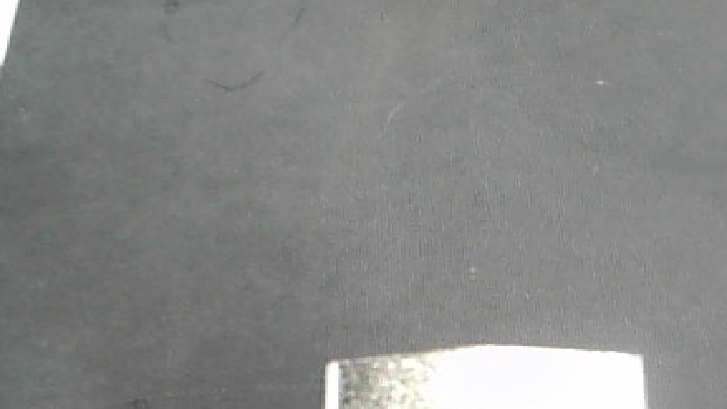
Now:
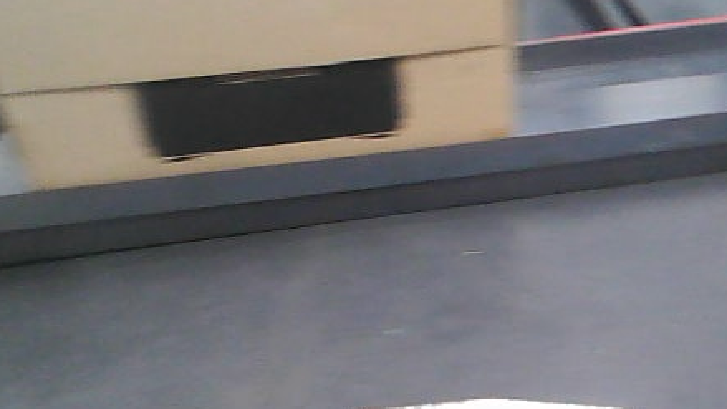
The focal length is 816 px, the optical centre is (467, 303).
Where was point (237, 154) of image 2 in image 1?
out of view
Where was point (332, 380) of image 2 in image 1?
[474, 24]
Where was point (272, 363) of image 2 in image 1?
out of view
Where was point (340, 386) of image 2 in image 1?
[483, 33]
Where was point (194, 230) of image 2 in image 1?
out of view
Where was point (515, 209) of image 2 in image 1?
out of view
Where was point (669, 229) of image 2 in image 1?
out of view
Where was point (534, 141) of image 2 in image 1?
out of view
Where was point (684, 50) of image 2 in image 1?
out of view
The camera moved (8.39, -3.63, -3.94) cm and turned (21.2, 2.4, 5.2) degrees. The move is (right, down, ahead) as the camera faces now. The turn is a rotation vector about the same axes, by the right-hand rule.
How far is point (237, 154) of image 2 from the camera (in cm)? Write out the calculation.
Match in image 1: out of view, so can't triangulate
Depth ≈ 75.5 cm
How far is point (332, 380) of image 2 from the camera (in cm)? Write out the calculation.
Match in image 1: (474, 24)
Lens distortion: small
Corrected for the turn = (474, 24) rotated by (-21.2, -2.4, -5.2) degrees = (429, 338)
Shift in x = 429 - 332 = 97 px
Pixels from centre = 429 - 467 = -38 px
Depth = (focal length × move right - pixels from centre × move ahead) / shift = (816 × 8.39 - (-38) × (-3.94)) / 97 = (6846.24 - 149.72) / 97 = 6696.52 / 97 = 69.0 cm
